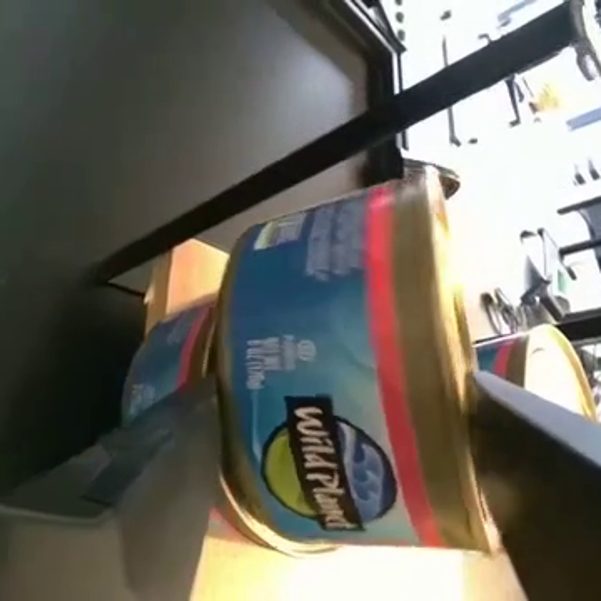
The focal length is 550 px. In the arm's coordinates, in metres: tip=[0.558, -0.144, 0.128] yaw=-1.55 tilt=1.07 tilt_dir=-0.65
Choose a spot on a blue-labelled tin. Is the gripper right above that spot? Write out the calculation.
Blue-labelled tin: pixel (339, 384)
Where the gripper would land: (354, 394)
Offset right in the image: about -0.012 m
Offset up in the image: about -0.001 m
Image right, in the arm's axes = (cos(yaw), sin(yaw)) = (cos(-1.55), sin(-1.55)) = (0.021, -1.000)
Image up, in the arm's axes = (-sin(yaw), cos(yaw)) = (1.000, 0.021)
Move = offset right * image right + offset up * image up = -0.012 * (0.021, -1.000) + (-0.001) * (1.000, 0.021) = (-0.001, 0.012) m
Goal = tip + move = (0.558, -0.144) + (-0.001, 0.012) = (0.557, -0.132) m
Length of the move = sqrt((-0.001)^2 + 0.012^2) = 0.012 m
Lined up (within 0.02 m)? 0.012 < 0.02, so yes
